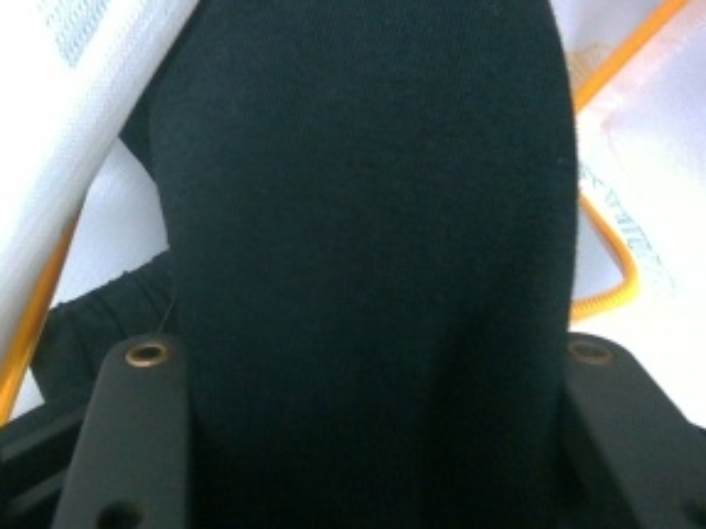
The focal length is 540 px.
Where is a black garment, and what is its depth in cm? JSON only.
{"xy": [350, 126], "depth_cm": 6.2}
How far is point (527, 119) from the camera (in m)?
0.06
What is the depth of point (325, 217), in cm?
6.3
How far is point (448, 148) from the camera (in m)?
0.06
